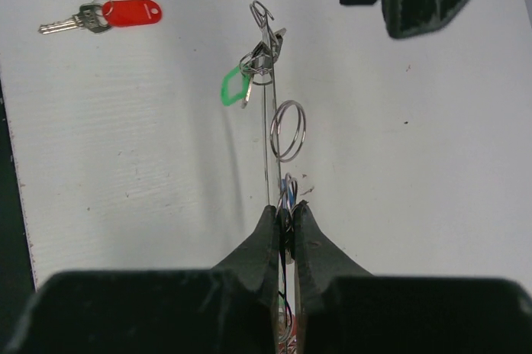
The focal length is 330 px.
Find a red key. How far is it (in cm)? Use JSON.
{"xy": [134, 12], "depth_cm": 28.6}
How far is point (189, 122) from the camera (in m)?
0.29
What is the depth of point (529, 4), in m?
0.54
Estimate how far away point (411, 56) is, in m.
0.42
